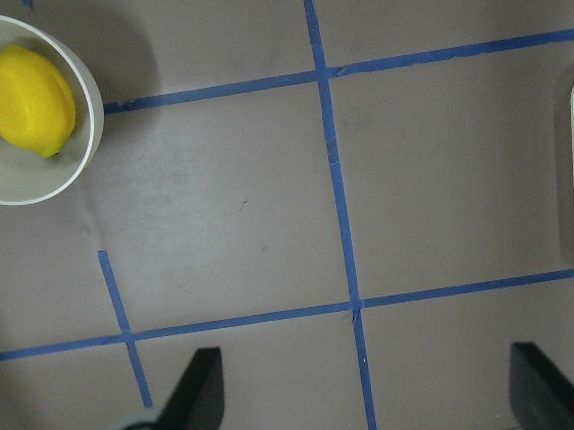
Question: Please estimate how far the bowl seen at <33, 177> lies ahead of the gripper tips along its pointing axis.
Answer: 26.5 cm.

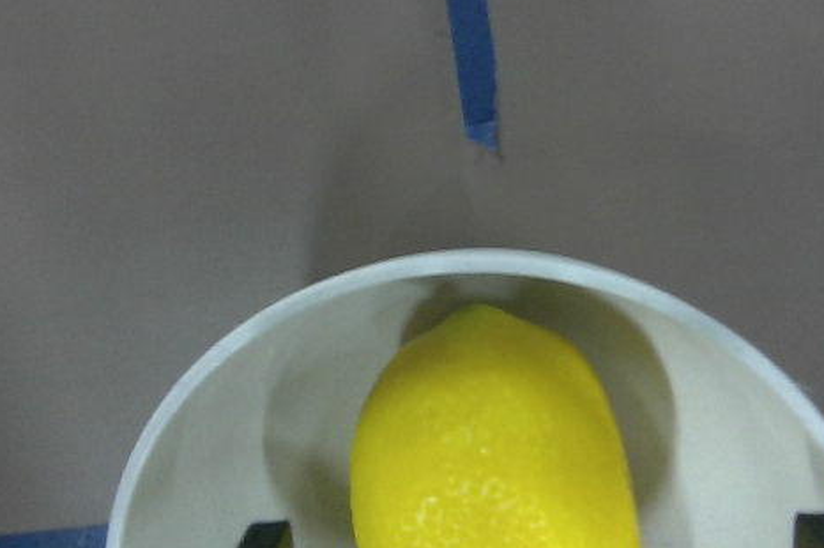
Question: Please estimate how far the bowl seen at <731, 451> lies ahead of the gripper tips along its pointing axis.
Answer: 4.3 cm.

